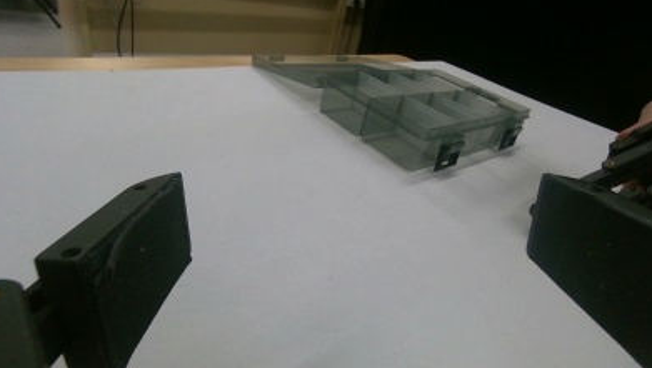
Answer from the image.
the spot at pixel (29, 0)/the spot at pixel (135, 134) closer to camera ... The spot at pixel (135, 134).
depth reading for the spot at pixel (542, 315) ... 20 cm.
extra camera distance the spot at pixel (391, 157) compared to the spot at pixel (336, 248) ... 11 cm.
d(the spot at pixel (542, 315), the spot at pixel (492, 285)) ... 3 cm.
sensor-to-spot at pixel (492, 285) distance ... 21 cm.
